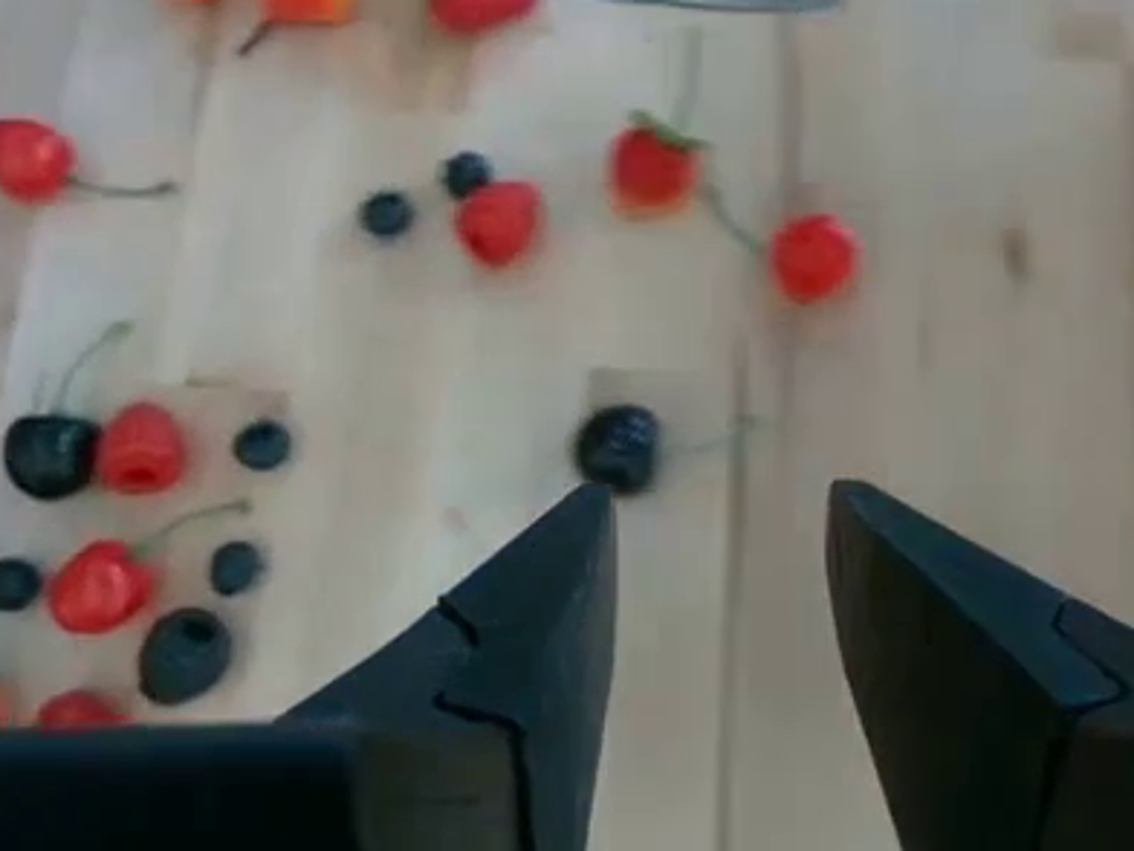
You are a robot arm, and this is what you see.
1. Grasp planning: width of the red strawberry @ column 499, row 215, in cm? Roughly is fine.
2cm
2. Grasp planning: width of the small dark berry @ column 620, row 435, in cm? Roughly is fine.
2cm
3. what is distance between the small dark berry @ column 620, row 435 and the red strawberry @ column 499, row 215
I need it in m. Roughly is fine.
0.07m
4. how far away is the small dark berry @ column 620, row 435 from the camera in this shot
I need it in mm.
258mm
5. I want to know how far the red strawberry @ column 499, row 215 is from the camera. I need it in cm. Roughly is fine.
27cm
